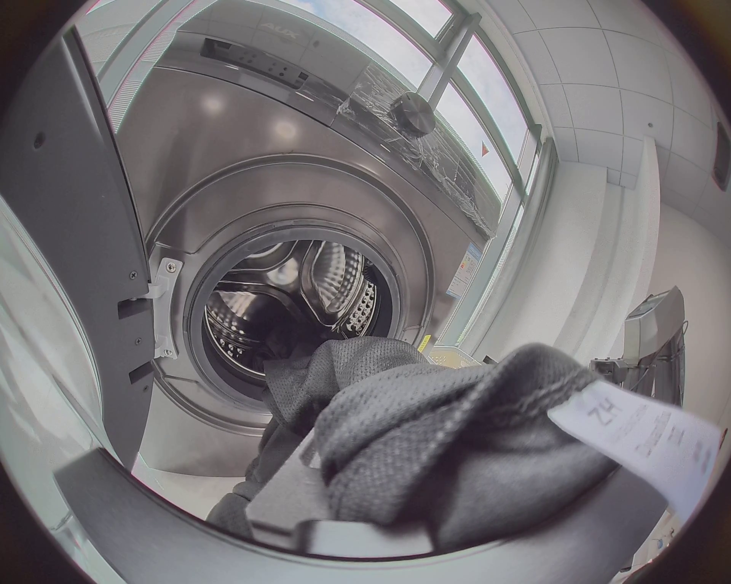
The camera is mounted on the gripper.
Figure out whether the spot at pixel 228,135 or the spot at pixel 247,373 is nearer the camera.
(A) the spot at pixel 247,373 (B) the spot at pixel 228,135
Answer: B
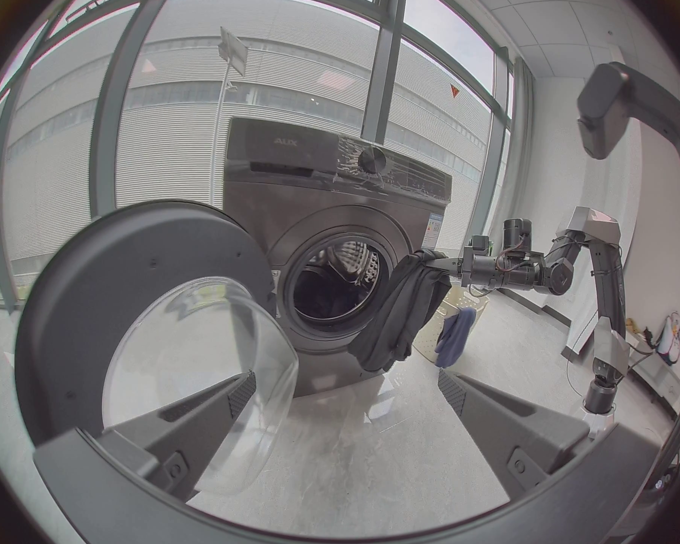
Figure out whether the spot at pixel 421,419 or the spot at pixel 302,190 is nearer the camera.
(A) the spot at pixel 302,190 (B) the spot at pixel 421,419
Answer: A
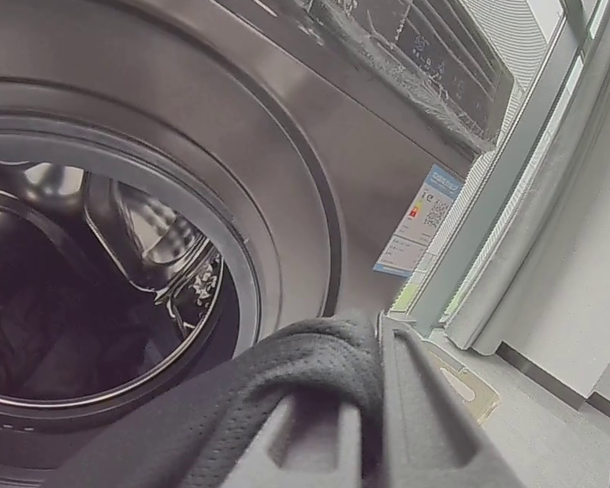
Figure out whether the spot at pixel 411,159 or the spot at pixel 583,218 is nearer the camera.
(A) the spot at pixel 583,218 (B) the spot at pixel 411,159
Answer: B
